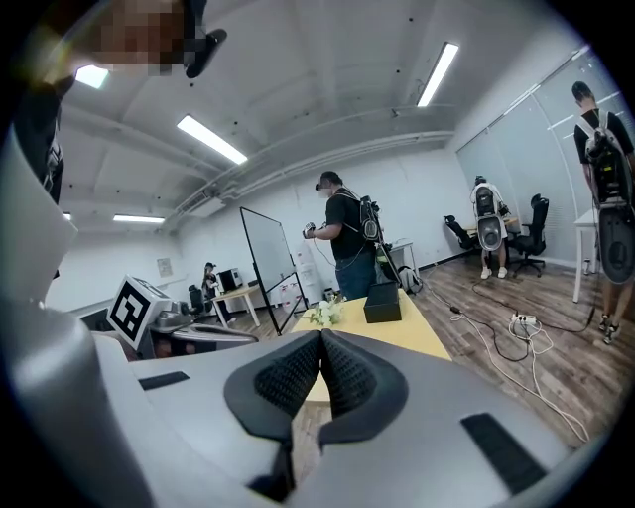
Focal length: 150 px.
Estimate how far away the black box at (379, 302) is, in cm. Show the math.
Actual size ~ 14.2 cm
Edges: (365, 304), (399, 300)
Size in the image = sqrt((399 - 365)**2 + (304 - 300)**2) = 34 px
Distance from the camera = focal length * actual size / size in the image = 150 * 14.2 / 34 = 62.6 cm
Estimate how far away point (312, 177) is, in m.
3.355
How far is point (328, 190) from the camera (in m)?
1.473
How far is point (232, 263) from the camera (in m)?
3.857
